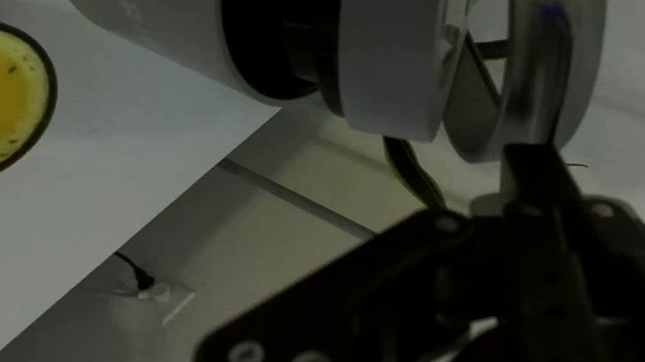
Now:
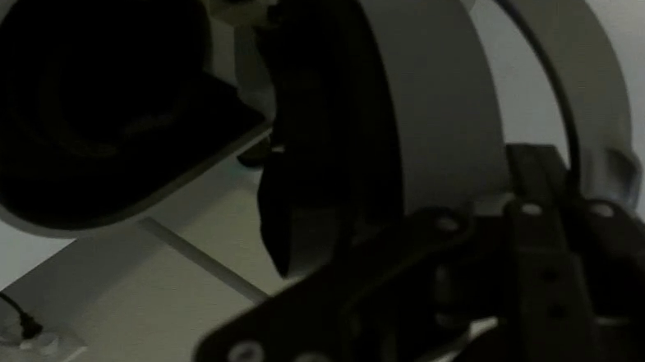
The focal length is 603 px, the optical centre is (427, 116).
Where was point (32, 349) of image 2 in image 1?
[149, 298]
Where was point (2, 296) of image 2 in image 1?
[118, 254]
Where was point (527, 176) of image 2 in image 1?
on the gripper
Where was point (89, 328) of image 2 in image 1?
[194, 278]
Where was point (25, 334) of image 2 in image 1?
[140, 286]
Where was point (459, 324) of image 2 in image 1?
on the gripper
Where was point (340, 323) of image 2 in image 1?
on the gripper
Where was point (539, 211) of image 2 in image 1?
on the gripper
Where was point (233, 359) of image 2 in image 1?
on the gripper
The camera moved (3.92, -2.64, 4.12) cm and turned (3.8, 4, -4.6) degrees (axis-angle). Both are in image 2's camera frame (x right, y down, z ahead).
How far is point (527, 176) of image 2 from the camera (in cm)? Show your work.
Match in image 1: it moves with the camera, so can't triangulate
Depth by eye ≈ 14.8 cm
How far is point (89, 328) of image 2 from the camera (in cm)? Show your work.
Match in image 1: (194, 278)
Lens distortion: small
Without the rotation = (194, 278) rotated by (-3.8, -4, 4.6) degrees = (124, 305)
Disparity in x = 124 - 89 = 35 px
Pixels from centre = 124 - 427 = -303 px
Depth = (focal length · move right - pixels from centre · move ahead) / disparity = (603 · 3.92 - (-303) · 4.12) / 35 = (2363.76 - (-1248.36)) / 35 = 3612.12 / 35 = 103.2 cm
